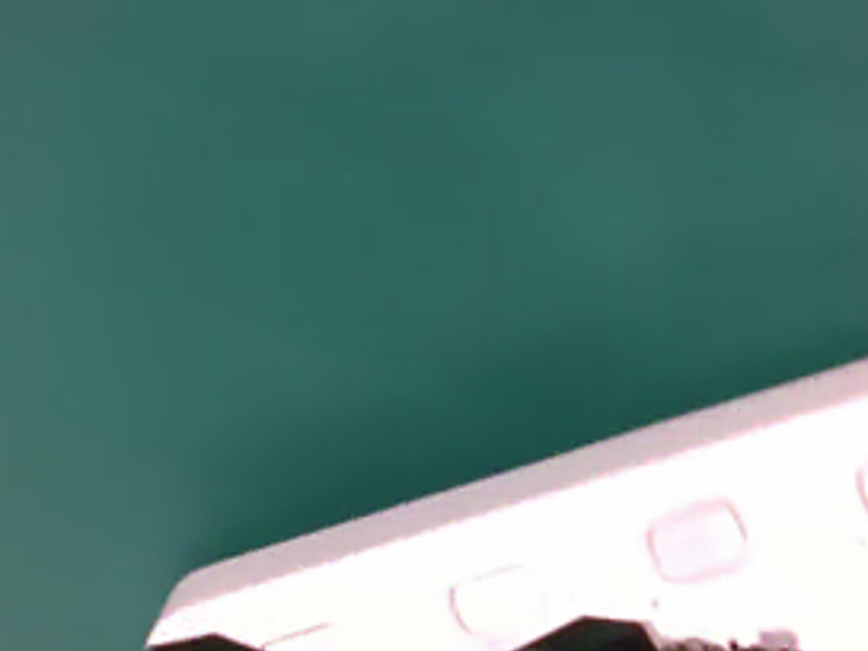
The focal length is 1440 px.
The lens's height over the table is 29.2 cm.
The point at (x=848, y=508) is 2.8 cm above the table.
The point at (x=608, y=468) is 2.1 cm above the table.
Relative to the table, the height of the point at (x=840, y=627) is 2.8 cm.
